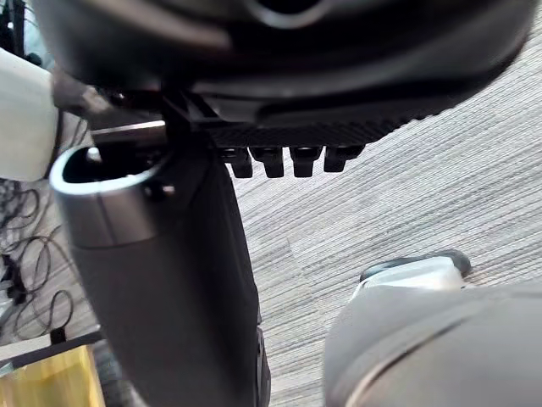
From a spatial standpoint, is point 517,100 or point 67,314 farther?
point 67,314

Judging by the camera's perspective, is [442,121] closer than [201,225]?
No

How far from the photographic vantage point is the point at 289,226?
60.1 cm

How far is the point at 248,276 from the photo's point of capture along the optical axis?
71 mm

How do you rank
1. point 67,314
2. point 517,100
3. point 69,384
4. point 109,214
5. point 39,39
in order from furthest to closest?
point 39,39 → point 67,314 → point 69,384 → point 517,100 → point 109,214

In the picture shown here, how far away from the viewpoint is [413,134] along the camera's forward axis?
516 millimetres

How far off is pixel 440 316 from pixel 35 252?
1.302 metres

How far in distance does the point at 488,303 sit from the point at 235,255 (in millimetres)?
172

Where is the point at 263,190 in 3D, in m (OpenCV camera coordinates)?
(-0.029, -0.045, 0.638)

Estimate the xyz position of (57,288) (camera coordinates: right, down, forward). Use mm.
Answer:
(-763, 280, 892)

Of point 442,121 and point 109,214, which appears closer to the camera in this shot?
point 109,214

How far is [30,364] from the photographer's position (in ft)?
1.754

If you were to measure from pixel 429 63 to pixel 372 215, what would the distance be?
20.52 inches

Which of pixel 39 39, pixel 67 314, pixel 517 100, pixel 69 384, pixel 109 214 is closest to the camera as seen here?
pixel 109 214

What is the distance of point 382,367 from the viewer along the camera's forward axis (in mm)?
156

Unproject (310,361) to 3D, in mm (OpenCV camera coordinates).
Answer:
(75, 327, 549)

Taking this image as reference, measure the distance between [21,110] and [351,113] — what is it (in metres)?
1.223

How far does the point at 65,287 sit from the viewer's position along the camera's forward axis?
87.7 centimetres

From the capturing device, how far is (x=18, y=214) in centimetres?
104.1

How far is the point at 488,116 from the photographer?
0.470 m

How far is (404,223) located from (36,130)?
119.7cm

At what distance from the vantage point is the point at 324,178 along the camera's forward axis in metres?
0.580

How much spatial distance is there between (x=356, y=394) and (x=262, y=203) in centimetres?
50.1
